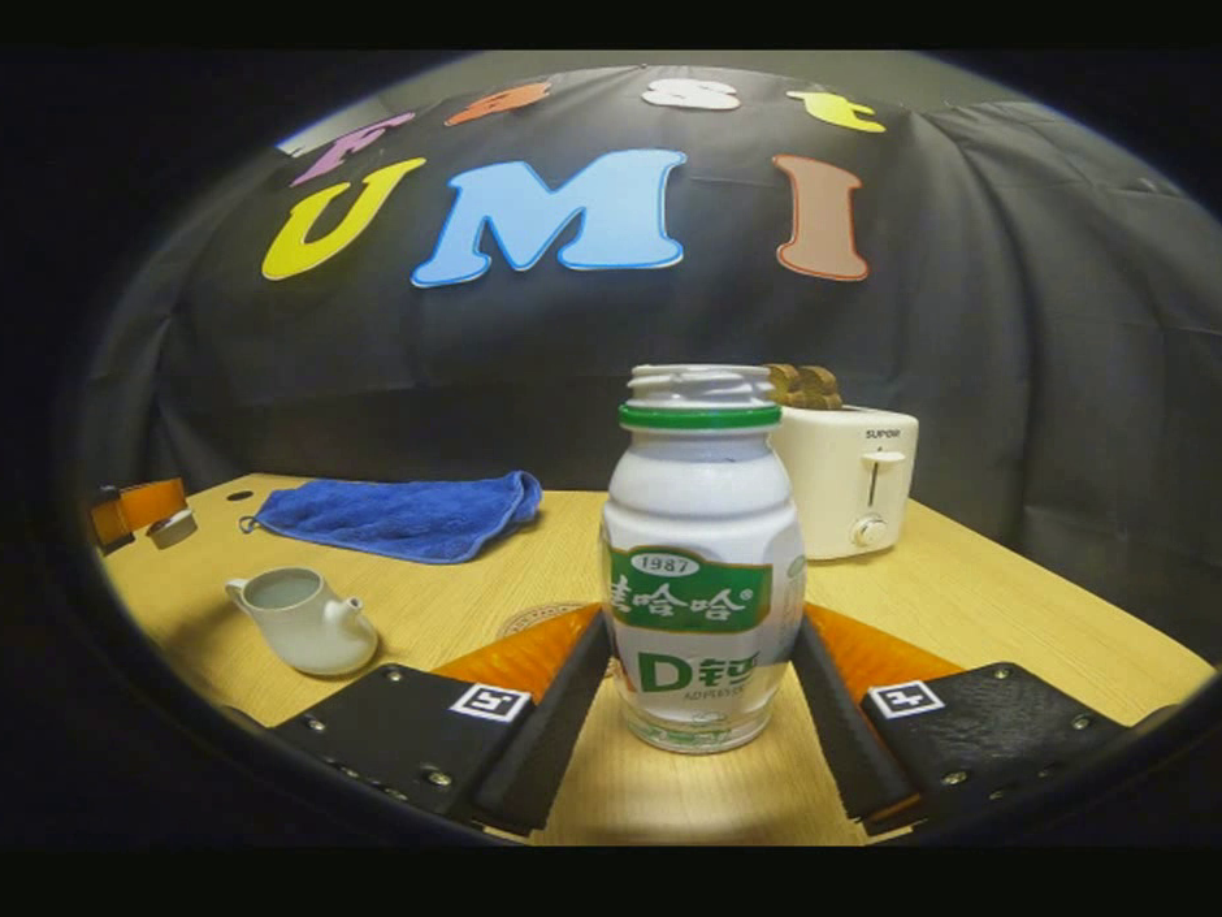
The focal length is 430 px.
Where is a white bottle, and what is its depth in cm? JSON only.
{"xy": [701, 535], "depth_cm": 9.9}
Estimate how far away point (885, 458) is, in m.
0.296
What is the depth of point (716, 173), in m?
0.417
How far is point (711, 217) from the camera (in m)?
0.442
